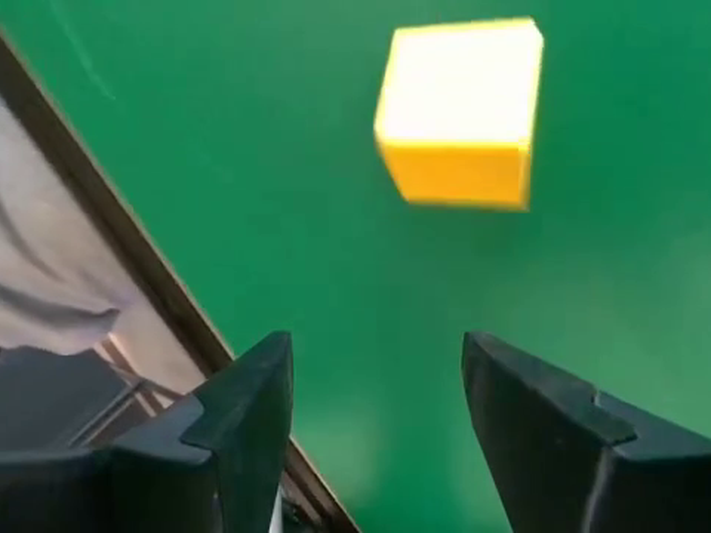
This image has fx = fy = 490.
distance from fingertips to the cube near x=462, y=110?

roughly 57 mm

